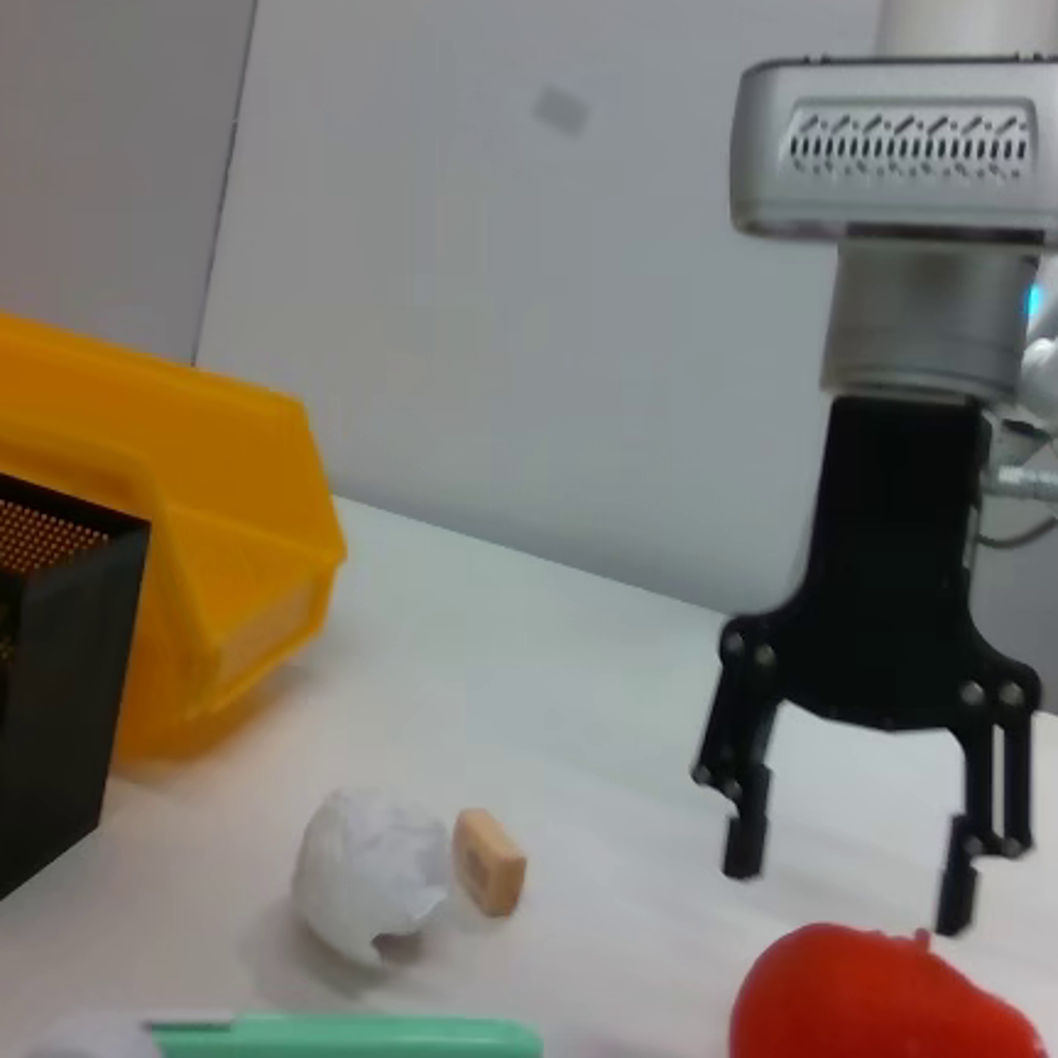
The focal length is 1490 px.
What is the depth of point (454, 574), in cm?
85.0
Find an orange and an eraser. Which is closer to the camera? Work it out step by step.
Orange: at (880, 1005), depth ≈ 39.4 cm
Eraser: at (491, 863), depth ≈ 49.8 cm
Comparison: 39.4 < 49.8
Closer to the camera: orange
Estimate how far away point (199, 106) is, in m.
0.883
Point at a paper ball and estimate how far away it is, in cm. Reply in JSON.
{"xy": [368, 873], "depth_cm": 44.7}
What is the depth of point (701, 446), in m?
0.914
